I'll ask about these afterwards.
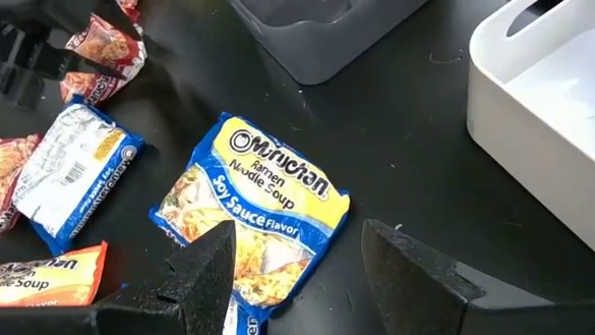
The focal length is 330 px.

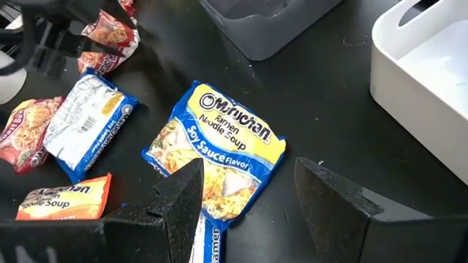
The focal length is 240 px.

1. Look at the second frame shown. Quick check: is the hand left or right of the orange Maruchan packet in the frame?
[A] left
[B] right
B
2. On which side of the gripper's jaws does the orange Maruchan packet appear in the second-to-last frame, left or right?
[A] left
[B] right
A
